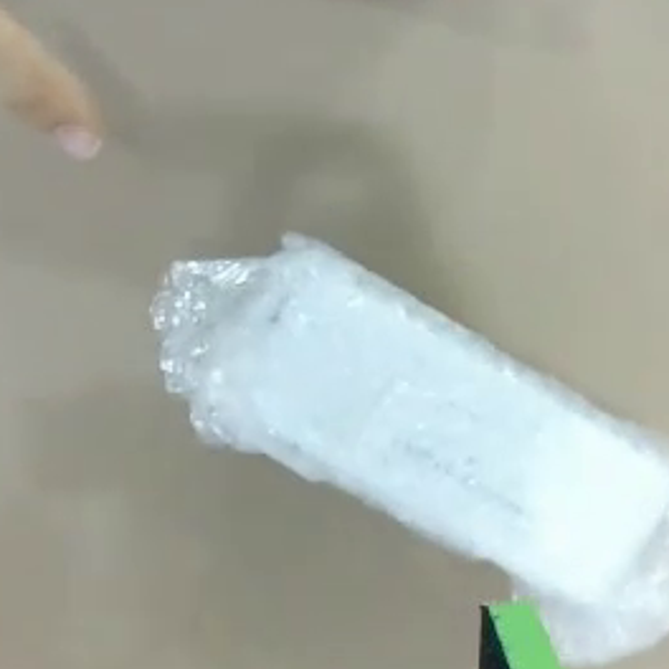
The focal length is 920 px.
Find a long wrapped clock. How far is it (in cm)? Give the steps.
Position in the image: (432, 457)
Edges: (386, 514), (491, 343)
Apparent size = sqrt((491 - 386)**2 + (514 - 343)**2) = 201 px
Physical size ~ 5.7 cm
Distance from the camera = focal length * physical size / apparent size = 920 * 5.7 / 201 = 26.1 cm
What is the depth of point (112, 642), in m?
0.35
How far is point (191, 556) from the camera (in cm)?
34.4
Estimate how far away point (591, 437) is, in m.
0.25
